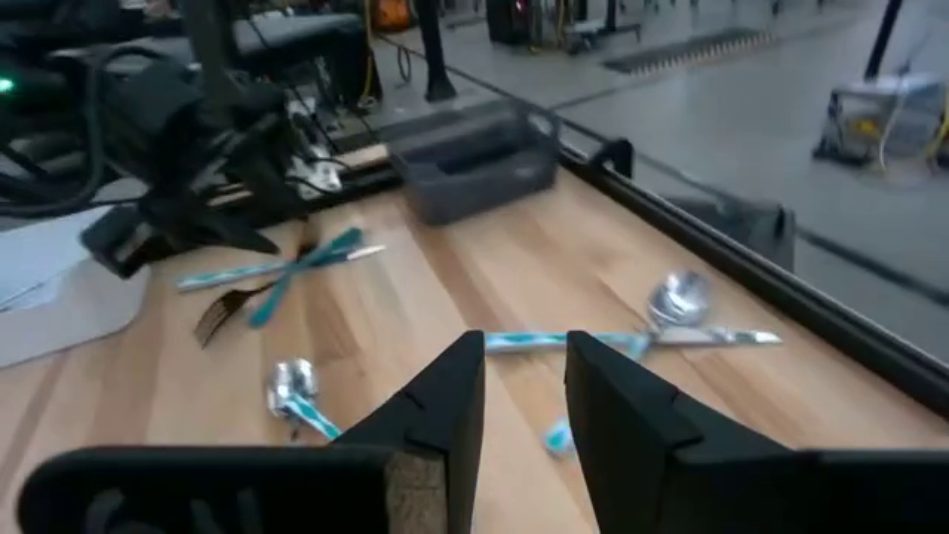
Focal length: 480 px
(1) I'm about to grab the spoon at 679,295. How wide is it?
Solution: 4 cm
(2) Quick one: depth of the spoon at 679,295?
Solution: 39 cm
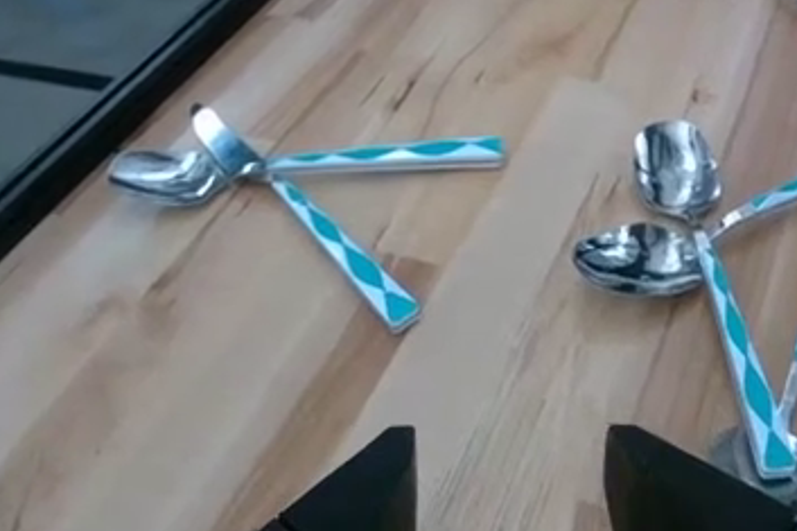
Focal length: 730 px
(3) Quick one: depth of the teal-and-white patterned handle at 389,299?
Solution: 31 cm
